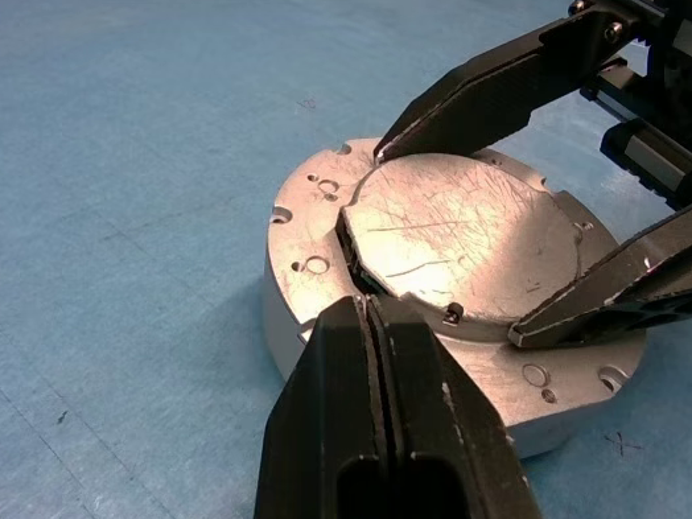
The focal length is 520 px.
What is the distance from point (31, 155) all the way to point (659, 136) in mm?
214

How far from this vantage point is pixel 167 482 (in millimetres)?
118

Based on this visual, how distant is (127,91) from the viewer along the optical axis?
9.24 inches

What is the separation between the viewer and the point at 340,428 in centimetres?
6.4

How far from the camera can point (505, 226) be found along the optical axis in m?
0.14

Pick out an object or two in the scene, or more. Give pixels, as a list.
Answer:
- housing (456, 357)

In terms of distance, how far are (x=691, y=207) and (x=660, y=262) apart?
0.055 feet

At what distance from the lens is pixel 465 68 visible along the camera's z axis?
0.470ft

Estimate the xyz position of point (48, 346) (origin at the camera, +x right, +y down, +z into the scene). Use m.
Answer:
(-0.080, 0.024, 0.136)

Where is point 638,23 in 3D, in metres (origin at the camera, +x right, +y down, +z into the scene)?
(0.080, -0.065, 0.144)

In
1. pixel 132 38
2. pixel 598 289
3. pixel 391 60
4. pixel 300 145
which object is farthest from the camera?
pixel 391 60

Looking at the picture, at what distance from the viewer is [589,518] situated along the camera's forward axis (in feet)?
0.43

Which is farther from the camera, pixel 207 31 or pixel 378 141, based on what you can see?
pixel 207 31

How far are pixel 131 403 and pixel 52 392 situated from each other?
0.066 ft

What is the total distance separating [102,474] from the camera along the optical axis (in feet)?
0.38

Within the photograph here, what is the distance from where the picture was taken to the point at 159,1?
0.32 m

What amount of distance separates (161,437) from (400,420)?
0.265 feet

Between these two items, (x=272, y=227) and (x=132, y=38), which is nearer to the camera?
(x=272, y=227)
